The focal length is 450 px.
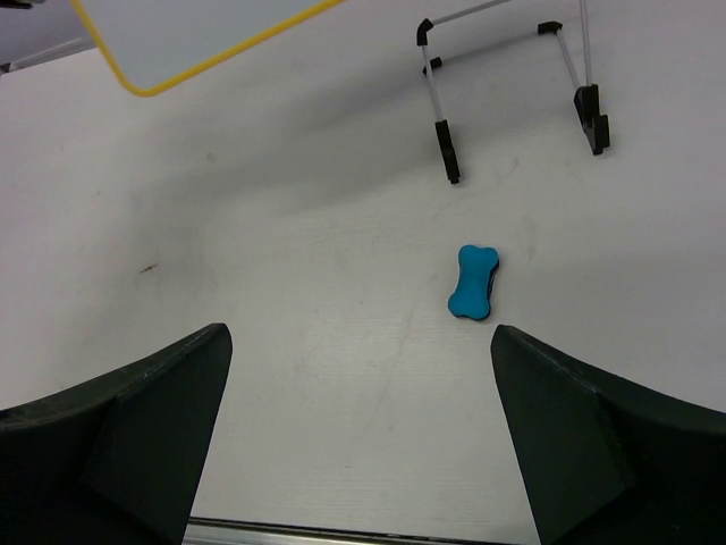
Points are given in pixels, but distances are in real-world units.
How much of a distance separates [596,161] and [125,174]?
614mm

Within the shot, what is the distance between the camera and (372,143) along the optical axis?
531 mm

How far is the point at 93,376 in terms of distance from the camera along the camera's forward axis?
56.5 centimetres

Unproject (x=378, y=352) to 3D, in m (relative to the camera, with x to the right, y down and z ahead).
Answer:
(0.018, 0.084, 0.461)

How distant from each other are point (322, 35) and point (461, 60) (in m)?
0.199

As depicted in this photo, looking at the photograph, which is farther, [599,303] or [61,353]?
[61,353]

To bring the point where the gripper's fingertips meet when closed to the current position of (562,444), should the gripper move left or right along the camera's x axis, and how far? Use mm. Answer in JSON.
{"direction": "right", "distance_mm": 46}

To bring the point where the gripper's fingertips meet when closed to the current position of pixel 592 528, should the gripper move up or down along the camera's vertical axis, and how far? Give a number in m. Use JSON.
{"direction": "down", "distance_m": 0.029}

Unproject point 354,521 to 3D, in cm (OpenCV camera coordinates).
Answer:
(-0.6, 24.1, 42.6)

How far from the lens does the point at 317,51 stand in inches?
23.52

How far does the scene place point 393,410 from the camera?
1.449 ft

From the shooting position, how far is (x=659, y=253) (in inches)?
15.95

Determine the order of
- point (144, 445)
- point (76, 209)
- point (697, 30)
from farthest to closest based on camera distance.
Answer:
point (76, 209) > point (697, 30) > point (144, 445)

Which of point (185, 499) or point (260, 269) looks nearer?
point (185, 499)

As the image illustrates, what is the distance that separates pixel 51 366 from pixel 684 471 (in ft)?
2.327

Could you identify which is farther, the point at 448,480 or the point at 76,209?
the point at 76,209

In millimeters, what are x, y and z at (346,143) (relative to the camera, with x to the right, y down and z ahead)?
(-17, -154, 542)

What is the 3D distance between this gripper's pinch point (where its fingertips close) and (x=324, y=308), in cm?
34.6

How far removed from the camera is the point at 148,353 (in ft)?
1.798

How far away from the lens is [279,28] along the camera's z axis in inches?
12.80

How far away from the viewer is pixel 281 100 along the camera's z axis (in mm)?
592

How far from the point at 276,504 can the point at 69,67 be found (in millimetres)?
784

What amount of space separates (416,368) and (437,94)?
29.8 centimetres

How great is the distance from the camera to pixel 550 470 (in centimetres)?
10.1

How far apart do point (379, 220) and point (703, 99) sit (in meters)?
0.340

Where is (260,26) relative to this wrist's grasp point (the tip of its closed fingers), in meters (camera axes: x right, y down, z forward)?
(-0.070, -0.197, 0.174)

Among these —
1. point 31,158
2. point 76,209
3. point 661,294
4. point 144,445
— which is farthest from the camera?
point 31,158
